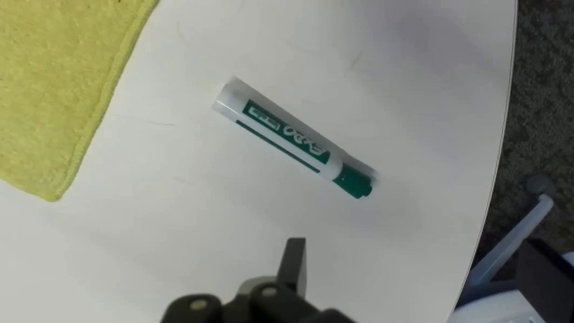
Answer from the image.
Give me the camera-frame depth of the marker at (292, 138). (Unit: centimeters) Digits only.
25.7
